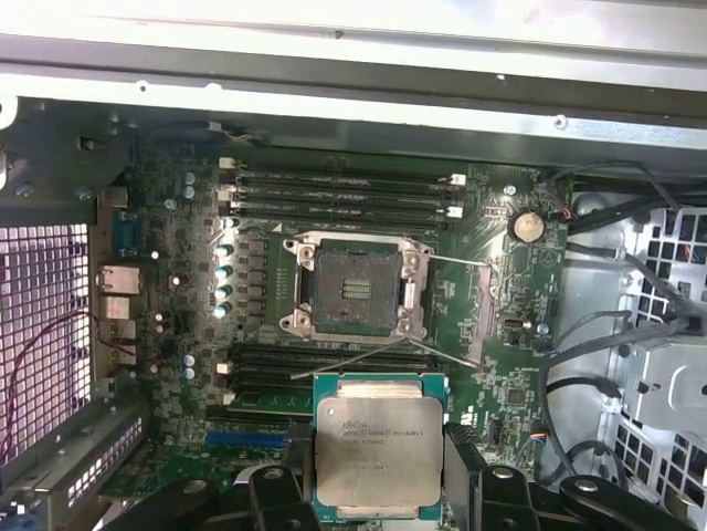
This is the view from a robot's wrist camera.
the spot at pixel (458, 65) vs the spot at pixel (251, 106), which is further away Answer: spot at pixel (458, 65)
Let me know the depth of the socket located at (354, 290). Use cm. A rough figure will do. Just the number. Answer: 30
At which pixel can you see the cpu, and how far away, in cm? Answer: (378, 444), 15 cm
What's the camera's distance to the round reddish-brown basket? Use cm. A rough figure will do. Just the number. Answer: not in this picture
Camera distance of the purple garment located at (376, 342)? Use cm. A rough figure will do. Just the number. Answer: not in frame
